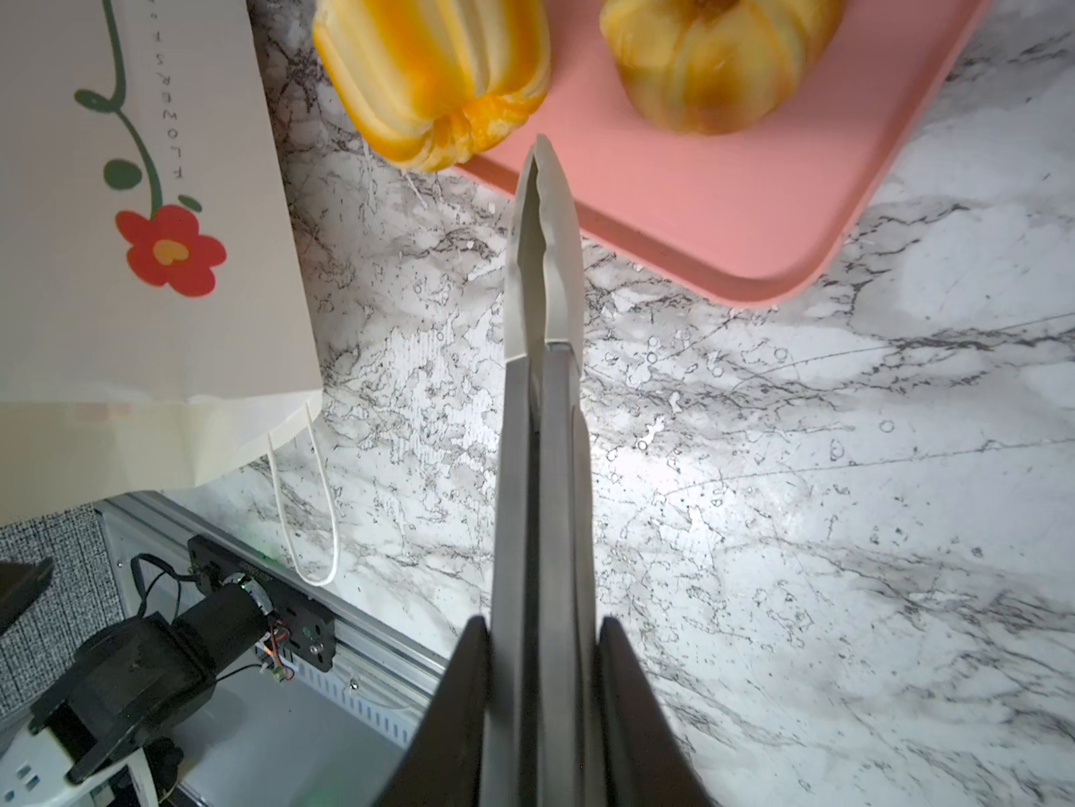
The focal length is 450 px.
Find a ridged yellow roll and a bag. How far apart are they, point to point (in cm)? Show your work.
Ridged yellow roll: at (436, 68), depth ≈ 16.7 cm
Bag: at (122, 357), depth ≈ 17.6 cm
Offset across the image ≈ 15.9 cm
Depth offset = 17.6 − 16.7 = 0.9 cm
Total distance = √(offset across the image² + depth offset²) = √(15.9² + 0.9²) = 15.9 cm
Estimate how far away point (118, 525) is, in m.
0.568
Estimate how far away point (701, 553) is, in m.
0.255
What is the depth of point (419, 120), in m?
0.177
